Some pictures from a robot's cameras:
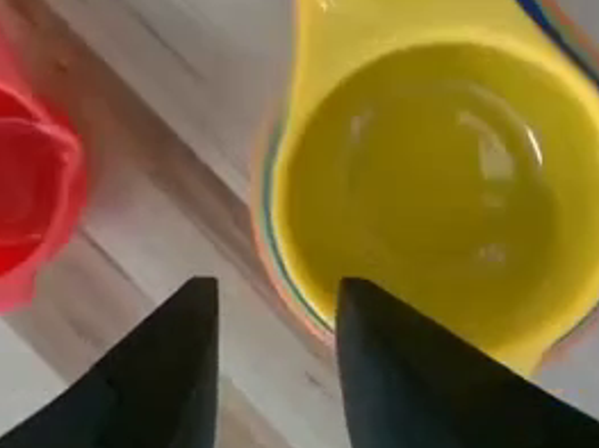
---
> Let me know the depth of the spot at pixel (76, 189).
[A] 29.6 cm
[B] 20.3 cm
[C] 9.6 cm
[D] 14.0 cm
[B]
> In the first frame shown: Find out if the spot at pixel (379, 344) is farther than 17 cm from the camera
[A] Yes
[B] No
[B]
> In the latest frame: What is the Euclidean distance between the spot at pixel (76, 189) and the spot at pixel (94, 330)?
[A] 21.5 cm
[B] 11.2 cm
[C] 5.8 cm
[C]
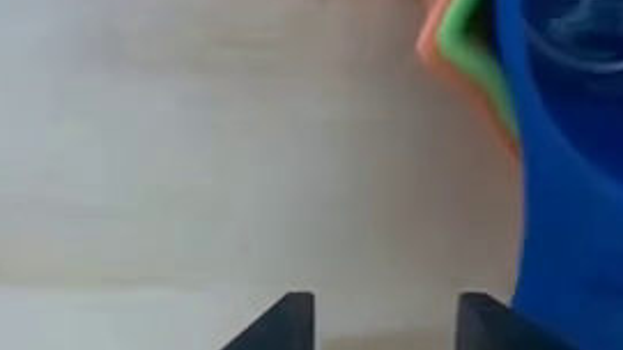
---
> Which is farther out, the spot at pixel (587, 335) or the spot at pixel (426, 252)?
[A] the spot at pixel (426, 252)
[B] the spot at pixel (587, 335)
[A]
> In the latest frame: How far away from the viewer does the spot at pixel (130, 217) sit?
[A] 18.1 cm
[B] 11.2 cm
[A]
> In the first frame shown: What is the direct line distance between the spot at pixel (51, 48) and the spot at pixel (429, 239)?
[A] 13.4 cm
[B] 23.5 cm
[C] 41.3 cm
[A]
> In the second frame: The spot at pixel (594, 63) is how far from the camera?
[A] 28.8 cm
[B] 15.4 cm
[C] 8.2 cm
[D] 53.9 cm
[B]
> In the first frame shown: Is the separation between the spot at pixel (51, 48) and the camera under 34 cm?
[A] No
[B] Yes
[B]
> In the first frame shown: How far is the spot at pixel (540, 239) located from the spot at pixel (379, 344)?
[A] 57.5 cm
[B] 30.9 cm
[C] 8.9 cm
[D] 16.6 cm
[C]
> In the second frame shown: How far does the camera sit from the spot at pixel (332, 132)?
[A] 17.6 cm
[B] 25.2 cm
[A]
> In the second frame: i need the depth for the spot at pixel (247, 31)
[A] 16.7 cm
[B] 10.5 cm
[A]
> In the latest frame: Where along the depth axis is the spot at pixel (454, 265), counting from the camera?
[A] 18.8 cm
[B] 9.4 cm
[A]
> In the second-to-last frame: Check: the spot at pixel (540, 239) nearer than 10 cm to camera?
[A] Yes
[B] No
[B]
